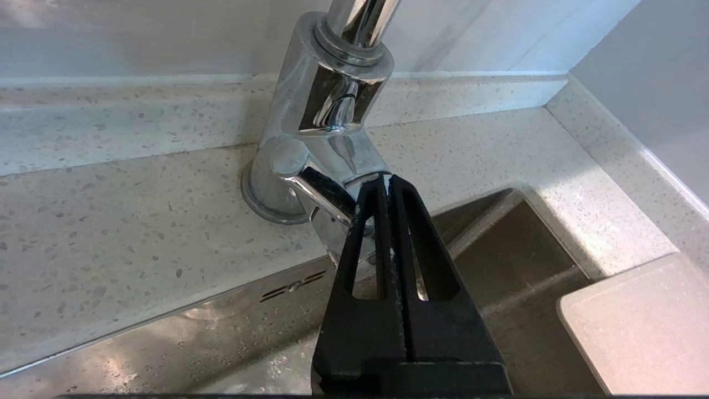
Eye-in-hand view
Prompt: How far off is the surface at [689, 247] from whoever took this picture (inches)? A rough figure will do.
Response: The camera is 19 inches from the surface at [689, 247].

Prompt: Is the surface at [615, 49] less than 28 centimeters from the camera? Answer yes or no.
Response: No

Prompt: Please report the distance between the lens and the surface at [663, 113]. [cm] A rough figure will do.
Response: It's roughly 48 centimeters from the lens.

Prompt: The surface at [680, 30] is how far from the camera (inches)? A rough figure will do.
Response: About 18 inches.

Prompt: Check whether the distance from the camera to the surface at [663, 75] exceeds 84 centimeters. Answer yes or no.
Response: No

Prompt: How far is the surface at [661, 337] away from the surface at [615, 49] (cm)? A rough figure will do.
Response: Somewhere around 38 centimeters.

